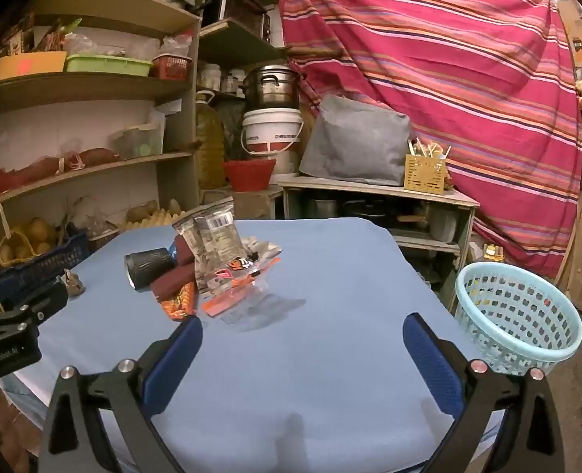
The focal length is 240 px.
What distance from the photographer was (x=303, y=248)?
47.9 cm

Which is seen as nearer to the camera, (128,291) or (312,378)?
(312,378)

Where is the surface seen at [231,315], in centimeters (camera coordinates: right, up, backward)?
(-7.6, -9.9, -28.9)

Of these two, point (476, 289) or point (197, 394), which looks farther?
point (476, 289)

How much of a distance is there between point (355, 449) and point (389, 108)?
4.177ft

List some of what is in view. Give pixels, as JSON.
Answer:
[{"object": "light blue basket", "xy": [517, 316]}]

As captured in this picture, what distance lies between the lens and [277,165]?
44.92 inches

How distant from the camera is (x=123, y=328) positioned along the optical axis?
250mm

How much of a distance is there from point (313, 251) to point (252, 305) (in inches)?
7.55

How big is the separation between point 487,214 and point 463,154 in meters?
0.335

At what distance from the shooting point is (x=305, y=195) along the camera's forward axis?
1.072 metres

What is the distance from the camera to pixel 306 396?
0.177 m

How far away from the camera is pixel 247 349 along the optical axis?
0.769 ft

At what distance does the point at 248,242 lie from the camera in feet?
1.441

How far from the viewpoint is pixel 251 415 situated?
0.159 metres

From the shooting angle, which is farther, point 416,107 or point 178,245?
point 416,107

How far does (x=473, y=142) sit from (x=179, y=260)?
50.81 inches

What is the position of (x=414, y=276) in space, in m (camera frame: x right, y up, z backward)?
(0.198, -0.063, -0.354)
